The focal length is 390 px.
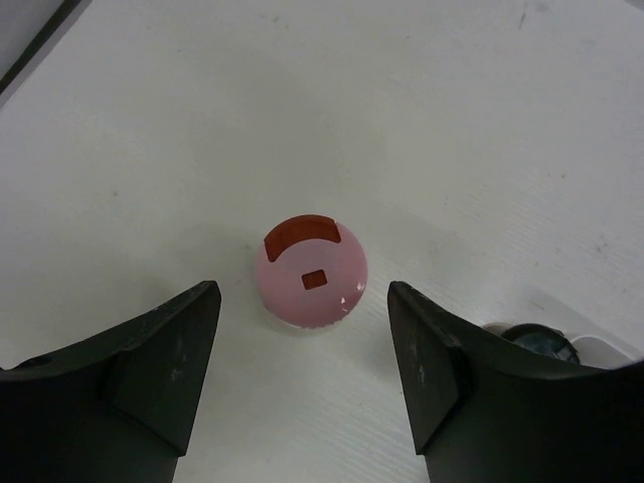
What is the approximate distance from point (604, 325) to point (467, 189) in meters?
0.135

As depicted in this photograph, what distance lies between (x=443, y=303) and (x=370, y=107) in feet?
0.499

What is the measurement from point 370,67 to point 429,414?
0.269 meters

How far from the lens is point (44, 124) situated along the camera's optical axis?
10.74 inches

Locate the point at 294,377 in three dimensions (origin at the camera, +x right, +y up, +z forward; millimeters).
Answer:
(-13, -85, 254)

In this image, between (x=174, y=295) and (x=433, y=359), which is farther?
(x=174, y=295)

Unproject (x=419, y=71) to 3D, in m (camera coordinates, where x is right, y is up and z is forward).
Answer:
(0.080, 0.135, 0.300)

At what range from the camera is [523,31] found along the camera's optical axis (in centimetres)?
31.3

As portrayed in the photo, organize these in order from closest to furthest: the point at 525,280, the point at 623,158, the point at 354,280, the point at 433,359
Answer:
1. the point at 433,359
2. the point at 354,280
3. the point at 525,280
4. the point at 623,158

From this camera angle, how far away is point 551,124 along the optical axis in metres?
0.300

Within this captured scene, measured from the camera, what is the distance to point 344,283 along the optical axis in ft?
0.520

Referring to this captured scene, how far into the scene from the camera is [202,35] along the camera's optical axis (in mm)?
293

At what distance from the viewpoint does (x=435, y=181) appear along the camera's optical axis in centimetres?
28.5

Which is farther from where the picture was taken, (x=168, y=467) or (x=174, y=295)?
(x=174, y=295)

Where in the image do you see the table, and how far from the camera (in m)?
(453,121), 0.295 m

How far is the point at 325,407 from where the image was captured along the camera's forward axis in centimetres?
25.2

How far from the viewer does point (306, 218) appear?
162mm

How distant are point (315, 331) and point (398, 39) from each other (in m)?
0.232
